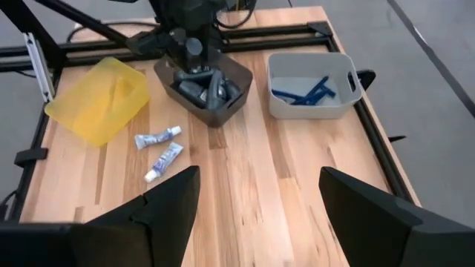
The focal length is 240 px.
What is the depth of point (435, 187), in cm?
138.6
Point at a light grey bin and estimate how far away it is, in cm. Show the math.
Location: (297, 70)
Opposite edges: (269, 86), (361, 86)
Size in pixels = 361 − 269 = 92 px
Actual size ≈ 21.0 cm
Distance = focal length × actual size / size in pixels = 240 × 21.0 / 92 = 54.8 cm
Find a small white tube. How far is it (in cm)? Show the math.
Location: (167, 158)
Opposite edges: (147, 182), (178, 145)
Size in pixels = √((178 − 147)² + (182 − 145)²) = 48 px
Actual size ≈ 9.6 cm
Distance = focal length × actual size / size in pixels = 240 × 9.6 / 48 = 48.0 cm
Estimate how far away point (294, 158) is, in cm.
52.1
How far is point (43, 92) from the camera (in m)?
0.574
